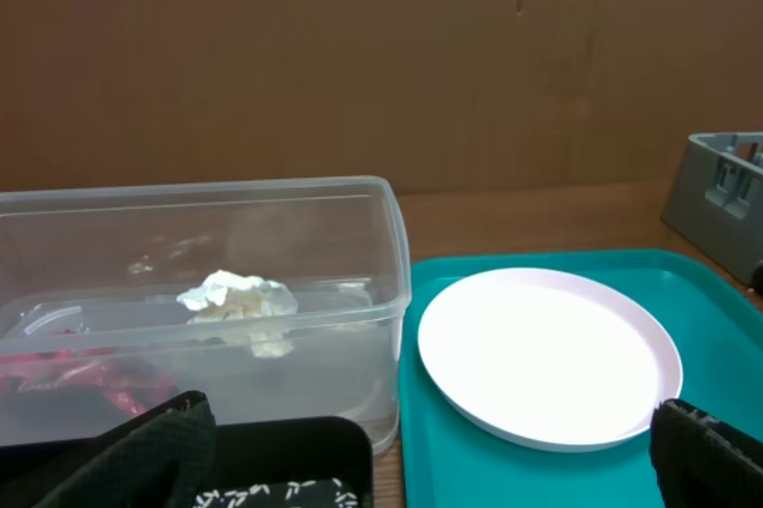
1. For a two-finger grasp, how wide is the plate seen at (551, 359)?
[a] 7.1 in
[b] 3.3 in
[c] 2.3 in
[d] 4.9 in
[a]
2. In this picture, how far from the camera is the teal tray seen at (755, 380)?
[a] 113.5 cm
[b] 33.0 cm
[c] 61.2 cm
[b]
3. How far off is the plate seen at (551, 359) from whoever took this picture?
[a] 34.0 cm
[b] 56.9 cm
[a]
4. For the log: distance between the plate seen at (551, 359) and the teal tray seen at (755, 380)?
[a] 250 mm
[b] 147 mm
[b]
